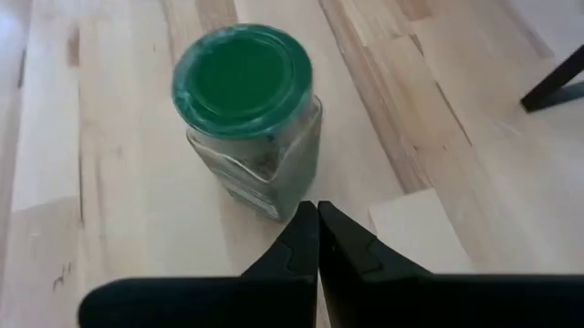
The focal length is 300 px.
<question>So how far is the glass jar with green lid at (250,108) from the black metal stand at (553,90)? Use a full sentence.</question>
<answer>The glass jar with green lid at (250,108) and the black metal stand at (553,90) sit about 19.9 cm from each other.</answer>
